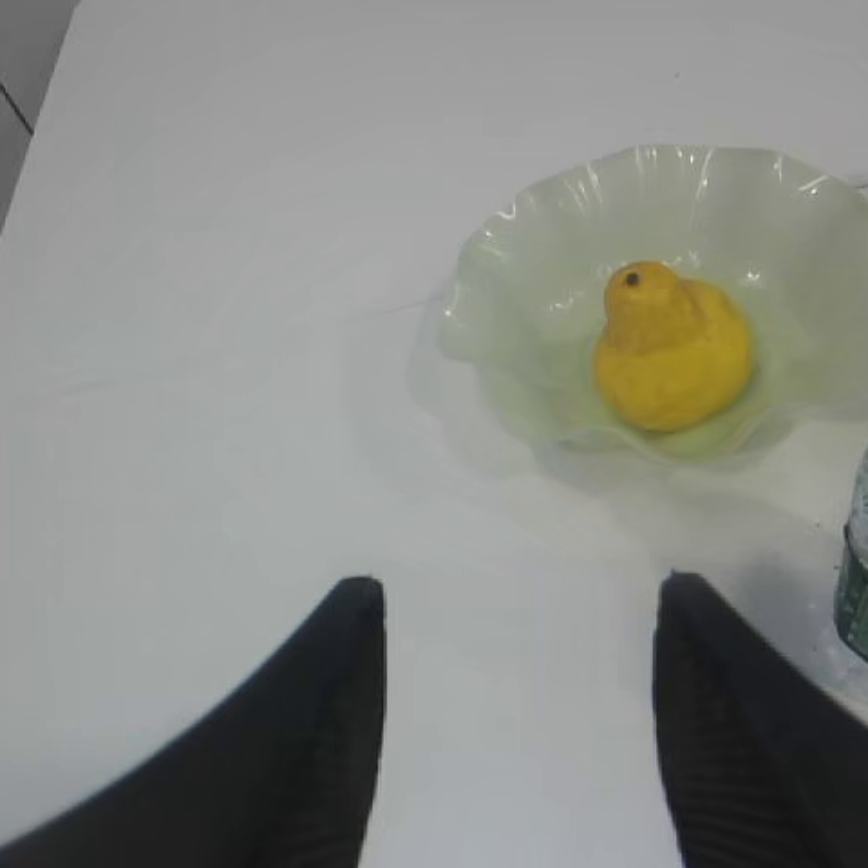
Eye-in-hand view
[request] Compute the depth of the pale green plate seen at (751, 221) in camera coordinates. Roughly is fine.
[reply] Approx. 48cm.
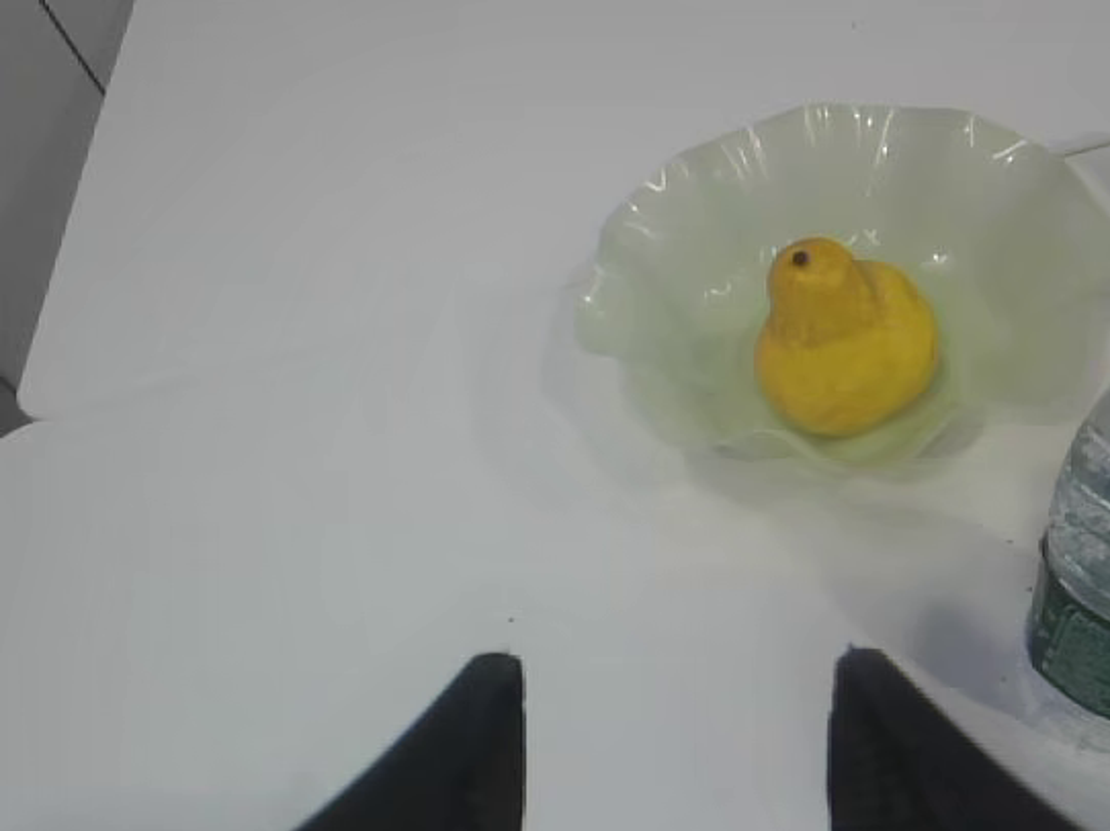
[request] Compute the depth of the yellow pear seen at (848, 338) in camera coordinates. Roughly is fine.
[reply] Approx. 39cm.
